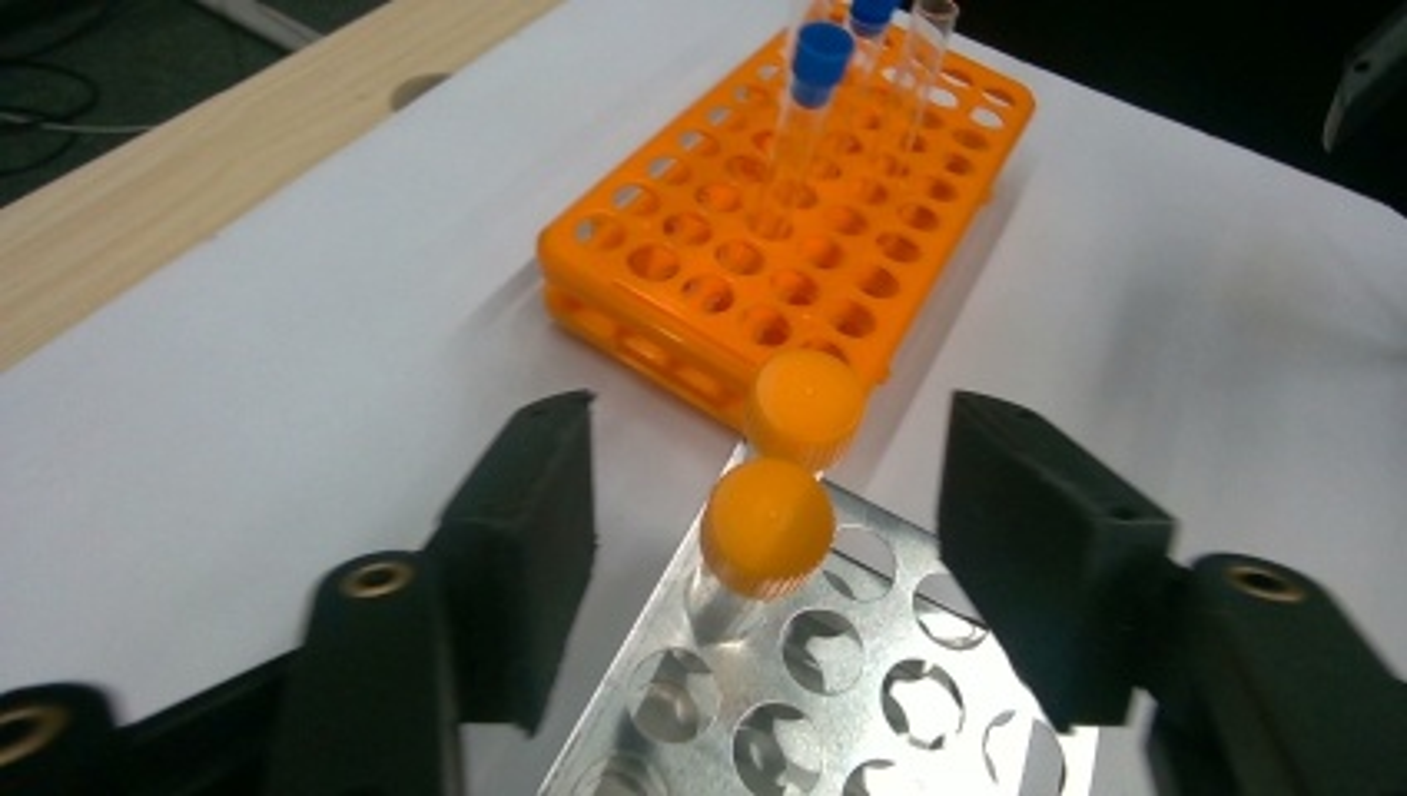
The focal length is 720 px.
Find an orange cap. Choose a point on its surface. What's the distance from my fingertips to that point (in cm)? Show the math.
Where the fingertips would meet: pixel (765, 446), depth ≈ 11.4 cm
Orange cap: pixel (768, 519), depth ≈ 11.3 cm
Ahead = object depth - fingertip depth = 11.3 - 11.4 = -0.1 cm
Right of the fingertips ≈ 0.0 cm
Down from the fingertips ≈ 1.1 cm
Total distance = √(ahead² + right² + down²) = √((-0.1)² + 0.0² + 1.1²) = 1.1 cm
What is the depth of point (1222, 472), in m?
0.298
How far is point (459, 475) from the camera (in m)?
0.247
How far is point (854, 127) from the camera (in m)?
0.313
